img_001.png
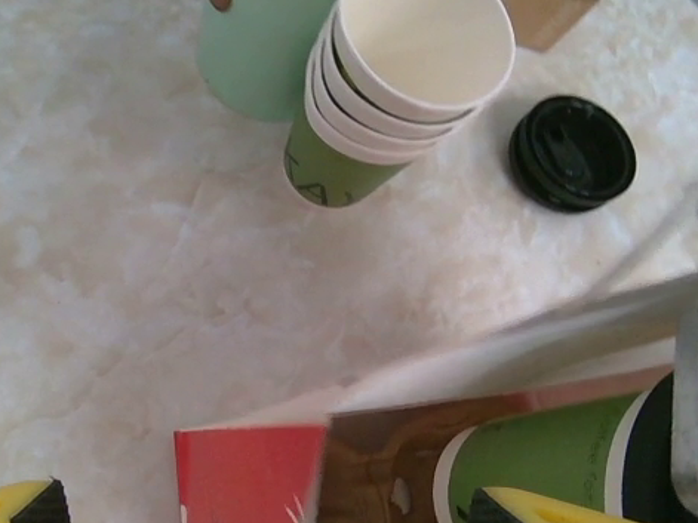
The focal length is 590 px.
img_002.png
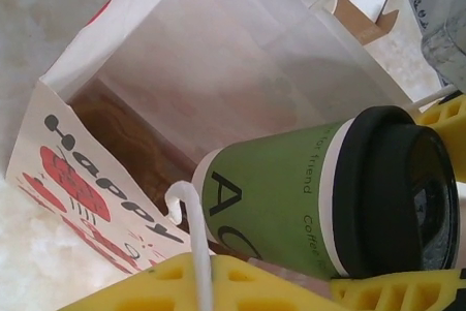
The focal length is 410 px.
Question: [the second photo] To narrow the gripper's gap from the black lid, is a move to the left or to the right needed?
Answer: Right

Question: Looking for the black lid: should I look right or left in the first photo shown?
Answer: Right

